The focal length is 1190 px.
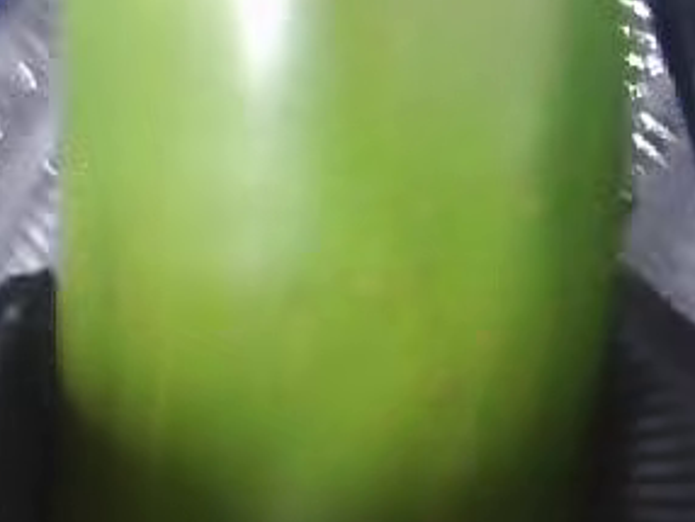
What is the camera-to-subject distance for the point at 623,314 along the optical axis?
10.6 cm

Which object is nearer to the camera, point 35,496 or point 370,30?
point 370,30

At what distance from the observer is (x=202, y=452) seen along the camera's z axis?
9.2cm

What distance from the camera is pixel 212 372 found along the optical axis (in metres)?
0.090

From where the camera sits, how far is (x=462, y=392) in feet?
0.299

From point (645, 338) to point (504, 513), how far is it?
19 mm

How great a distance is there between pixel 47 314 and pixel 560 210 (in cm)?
4.8

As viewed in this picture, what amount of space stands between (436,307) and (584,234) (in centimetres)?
1.5

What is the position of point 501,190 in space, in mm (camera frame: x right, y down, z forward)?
(11, -5, 87)

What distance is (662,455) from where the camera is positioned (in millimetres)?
97

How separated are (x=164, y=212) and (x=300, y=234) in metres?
0.011

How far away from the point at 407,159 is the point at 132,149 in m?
0.021

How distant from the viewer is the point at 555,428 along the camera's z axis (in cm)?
9.8

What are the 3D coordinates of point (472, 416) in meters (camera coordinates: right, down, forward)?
(0.009, 0.011, 0.092)

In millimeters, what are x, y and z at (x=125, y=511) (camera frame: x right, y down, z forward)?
(-18, 19, 98)

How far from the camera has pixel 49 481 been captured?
0.367 feet

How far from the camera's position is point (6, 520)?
4.01 inches

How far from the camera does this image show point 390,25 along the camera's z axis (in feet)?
0.269
